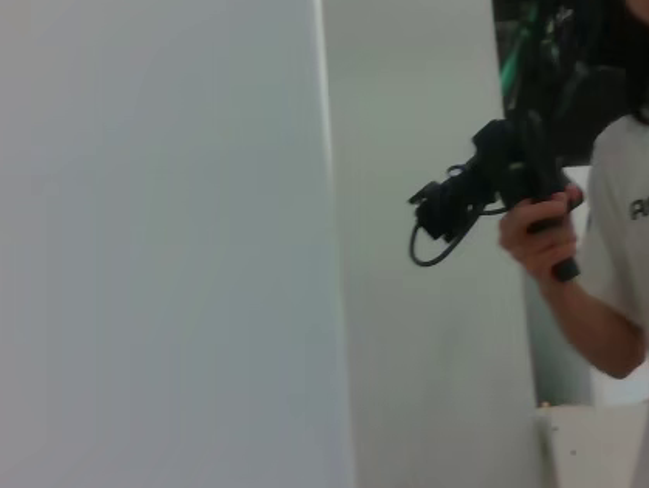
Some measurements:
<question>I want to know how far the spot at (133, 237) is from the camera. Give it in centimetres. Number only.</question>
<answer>81</answer>
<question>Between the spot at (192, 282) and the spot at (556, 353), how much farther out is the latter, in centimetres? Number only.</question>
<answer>117</answer>
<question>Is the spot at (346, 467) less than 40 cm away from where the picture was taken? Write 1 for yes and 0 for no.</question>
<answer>0</answer>
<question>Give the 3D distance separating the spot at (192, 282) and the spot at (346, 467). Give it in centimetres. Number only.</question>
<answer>20</answer>
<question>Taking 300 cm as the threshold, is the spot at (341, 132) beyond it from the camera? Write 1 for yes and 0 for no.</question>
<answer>0</answer>
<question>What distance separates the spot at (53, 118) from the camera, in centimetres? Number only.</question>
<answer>83</answer>
